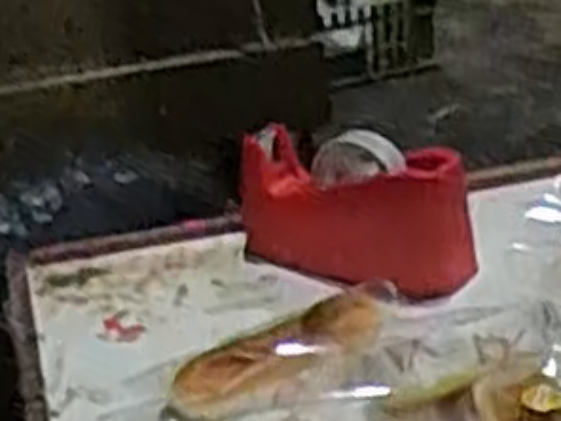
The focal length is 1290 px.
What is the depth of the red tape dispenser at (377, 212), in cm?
105.3
